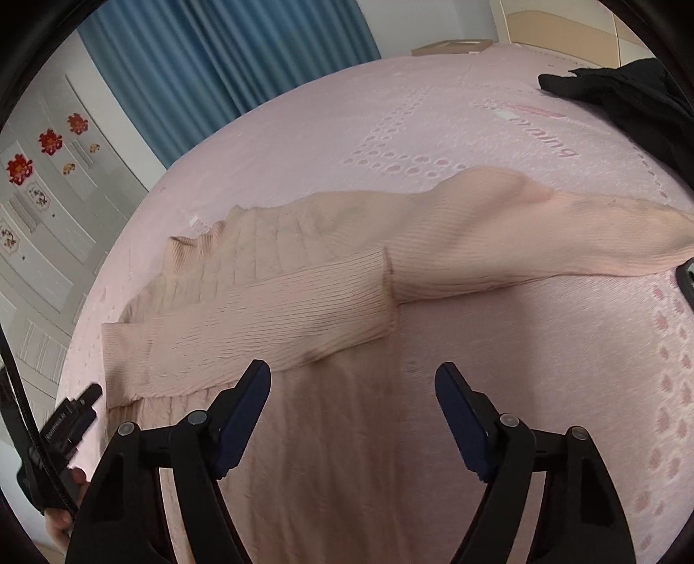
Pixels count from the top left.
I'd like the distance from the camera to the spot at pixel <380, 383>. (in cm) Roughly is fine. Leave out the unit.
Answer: 14
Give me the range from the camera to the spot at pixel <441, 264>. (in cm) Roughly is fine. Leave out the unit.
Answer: 17
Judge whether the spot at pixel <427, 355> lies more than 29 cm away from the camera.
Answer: No.
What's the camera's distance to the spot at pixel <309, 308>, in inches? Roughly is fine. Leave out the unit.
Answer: 6
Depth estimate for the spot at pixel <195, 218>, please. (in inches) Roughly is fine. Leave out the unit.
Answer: 16
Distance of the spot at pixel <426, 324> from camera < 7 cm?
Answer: No.
